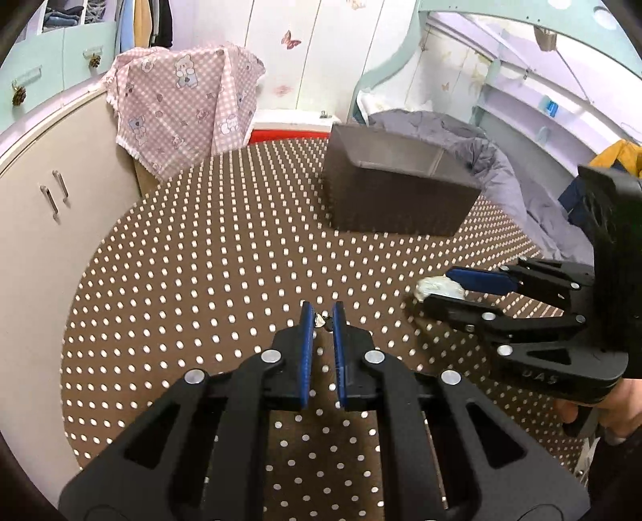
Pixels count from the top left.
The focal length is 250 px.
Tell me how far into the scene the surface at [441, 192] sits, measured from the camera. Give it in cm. 19.7
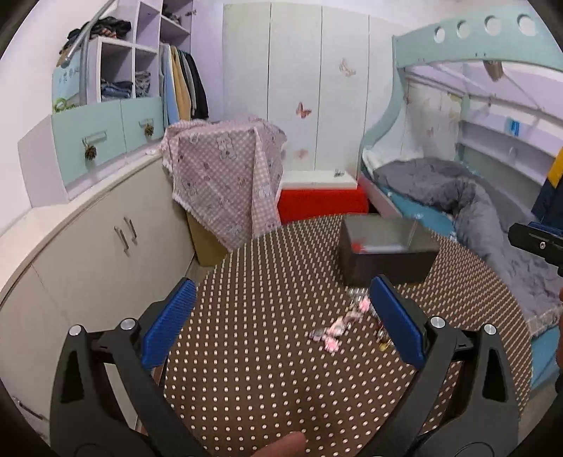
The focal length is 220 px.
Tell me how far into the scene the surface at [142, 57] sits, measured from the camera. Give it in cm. 71.9
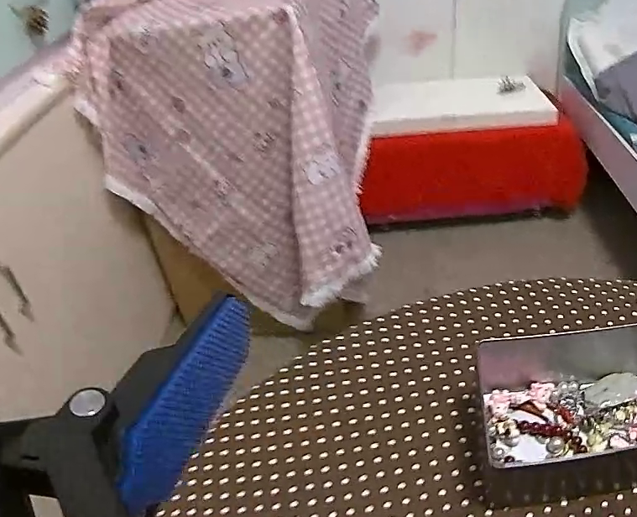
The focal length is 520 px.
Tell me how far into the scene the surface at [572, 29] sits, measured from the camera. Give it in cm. 138.7
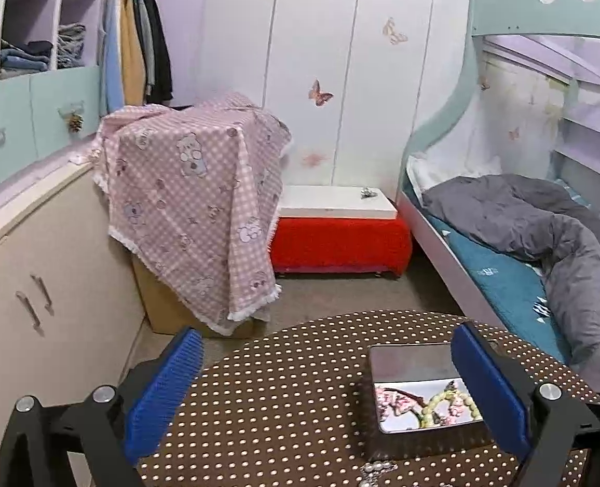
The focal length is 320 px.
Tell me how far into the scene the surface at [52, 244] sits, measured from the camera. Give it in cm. 61.5
